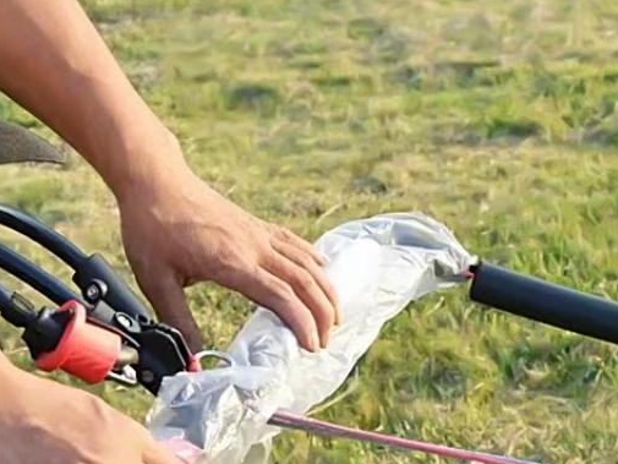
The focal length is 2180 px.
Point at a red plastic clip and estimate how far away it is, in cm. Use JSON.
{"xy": [82, 348], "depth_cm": 143.1}
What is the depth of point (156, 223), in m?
1.611
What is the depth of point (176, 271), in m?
1.611
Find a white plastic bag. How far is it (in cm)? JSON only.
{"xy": [228, 457], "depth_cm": 146.4}
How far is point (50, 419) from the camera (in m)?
1.310
